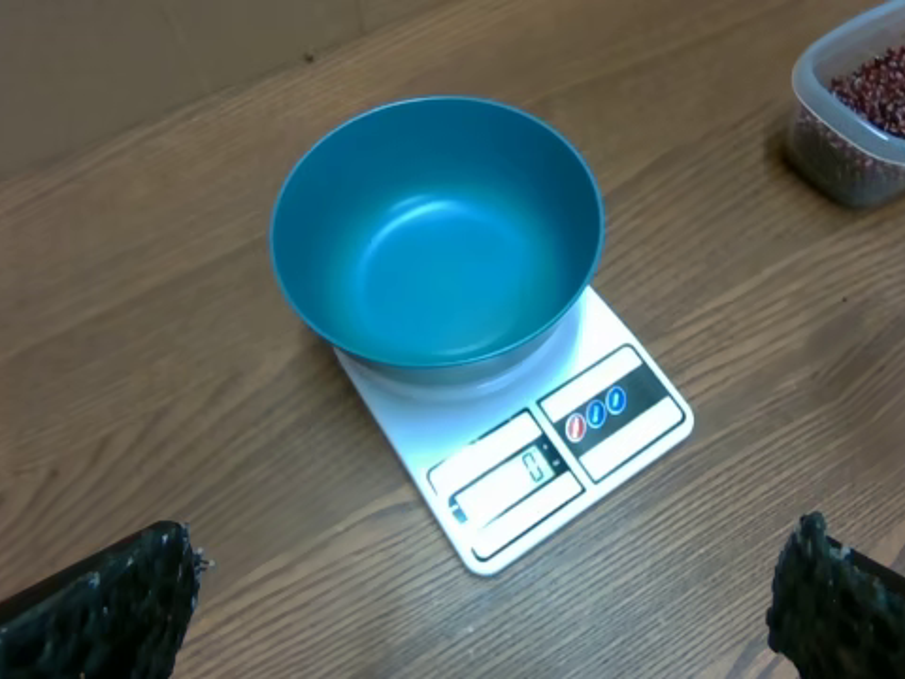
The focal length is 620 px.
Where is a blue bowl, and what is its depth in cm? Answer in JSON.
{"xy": [440, 219], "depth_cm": 37.9}
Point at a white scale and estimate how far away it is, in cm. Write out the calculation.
Pixel: (519, 444)
Edges: (408, 469), (629, 332)
Span in pixels = sqrt((629 - 408)**2 + (469 - 332)**2) = 260 px
True span ~ 15.1 cm
Depth = focal length * true span / span in pixels = 620 * 15.1 / 260 = 36.0 cm
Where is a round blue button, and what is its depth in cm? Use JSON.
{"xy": [615, 398], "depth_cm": 35.0}
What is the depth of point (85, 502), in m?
0.35
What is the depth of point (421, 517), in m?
0.34
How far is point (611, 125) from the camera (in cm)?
47.9
